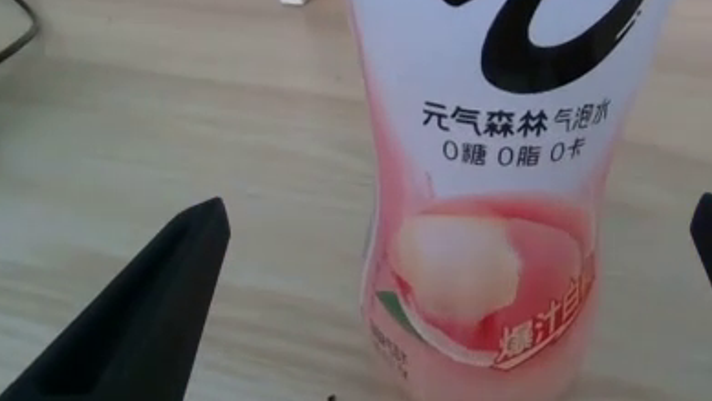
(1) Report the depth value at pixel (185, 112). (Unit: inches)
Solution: 13.7 inches
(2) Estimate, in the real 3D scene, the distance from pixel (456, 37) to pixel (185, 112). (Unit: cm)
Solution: 27.9 centimeters
